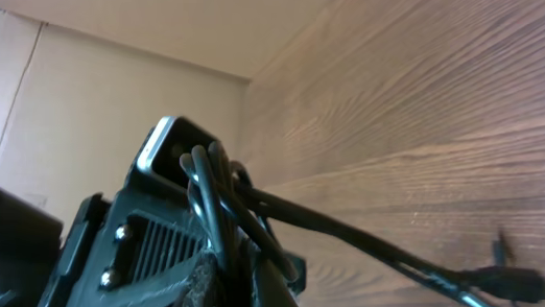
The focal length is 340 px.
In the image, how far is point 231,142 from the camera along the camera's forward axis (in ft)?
3.647

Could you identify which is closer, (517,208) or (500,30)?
(517,208)

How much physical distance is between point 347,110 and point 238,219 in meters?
0.536

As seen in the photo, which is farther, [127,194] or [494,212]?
[494,212]

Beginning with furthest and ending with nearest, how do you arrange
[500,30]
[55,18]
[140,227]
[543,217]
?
[55,18] → [500,30] → [543,217] → [140,227]

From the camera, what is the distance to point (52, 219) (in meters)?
0.221

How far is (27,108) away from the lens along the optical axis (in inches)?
34.05

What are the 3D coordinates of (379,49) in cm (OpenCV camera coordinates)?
(17.1, -16.8, 55.3)

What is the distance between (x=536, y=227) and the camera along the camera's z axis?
0.319 metres

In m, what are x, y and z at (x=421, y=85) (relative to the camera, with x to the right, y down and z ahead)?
(0.198, -0.092, 0.465)

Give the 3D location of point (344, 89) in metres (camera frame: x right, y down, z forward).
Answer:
(0.129, -0.118, 0.627)

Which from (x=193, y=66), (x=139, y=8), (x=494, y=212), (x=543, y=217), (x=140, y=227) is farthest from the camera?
(x=193, y=66)

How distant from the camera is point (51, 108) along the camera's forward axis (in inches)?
35.07

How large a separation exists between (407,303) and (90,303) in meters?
0.392

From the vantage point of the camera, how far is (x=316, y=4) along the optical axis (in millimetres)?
747

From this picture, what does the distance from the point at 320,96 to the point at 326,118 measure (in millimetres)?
60

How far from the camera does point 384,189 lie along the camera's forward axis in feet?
1.617

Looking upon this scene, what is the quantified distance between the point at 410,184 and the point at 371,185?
0.074 m

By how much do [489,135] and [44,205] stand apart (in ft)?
3.221

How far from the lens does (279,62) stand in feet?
3.049

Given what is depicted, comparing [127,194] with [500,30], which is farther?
[500,30]

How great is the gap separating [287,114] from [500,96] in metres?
0.507

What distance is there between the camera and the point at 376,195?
0.506 metres
